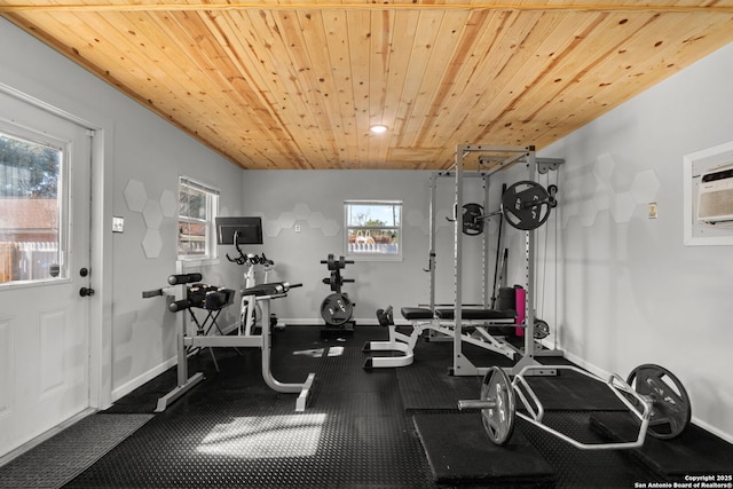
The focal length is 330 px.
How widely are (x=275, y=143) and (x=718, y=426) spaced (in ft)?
14.5

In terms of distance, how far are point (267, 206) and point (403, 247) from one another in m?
2.24

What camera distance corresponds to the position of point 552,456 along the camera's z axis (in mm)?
1961

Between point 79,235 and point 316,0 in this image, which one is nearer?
point 316,0

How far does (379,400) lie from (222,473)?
4.07ft

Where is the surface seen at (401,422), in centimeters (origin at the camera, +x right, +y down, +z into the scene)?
(25, 125, 235)

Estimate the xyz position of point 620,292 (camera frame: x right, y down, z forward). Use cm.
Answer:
(218, 41, 287)

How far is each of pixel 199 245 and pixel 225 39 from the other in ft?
9.06

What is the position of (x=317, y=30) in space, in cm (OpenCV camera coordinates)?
(-27, -120, 187)

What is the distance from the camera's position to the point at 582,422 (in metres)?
2.32

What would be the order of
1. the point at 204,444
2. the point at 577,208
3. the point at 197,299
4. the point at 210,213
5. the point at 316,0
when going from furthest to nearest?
the point at 210,213
the point at 577,208
the point at 197,299
the point at 204,444
the point at 316,0

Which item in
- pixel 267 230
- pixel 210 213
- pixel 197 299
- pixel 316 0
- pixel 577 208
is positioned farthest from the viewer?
pixel 267 230

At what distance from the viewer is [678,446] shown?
6.31ft

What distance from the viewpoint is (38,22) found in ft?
6.03

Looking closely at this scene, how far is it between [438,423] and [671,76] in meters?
2.93

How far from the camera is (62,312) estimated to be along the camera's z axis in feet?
7.37

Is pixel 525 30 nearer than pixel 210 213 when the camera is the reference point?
Yes

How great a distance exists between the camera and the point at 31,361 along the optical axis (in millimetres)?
2039

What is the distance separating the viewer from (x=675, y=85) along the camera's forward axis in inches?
92.6

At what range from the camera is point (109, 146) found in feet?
8.30

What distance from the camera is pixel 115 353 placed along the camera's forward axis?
8.53 ft

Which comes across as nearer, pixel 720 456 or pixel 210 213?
pixel 720 456

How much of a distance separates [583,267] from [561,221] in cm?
61
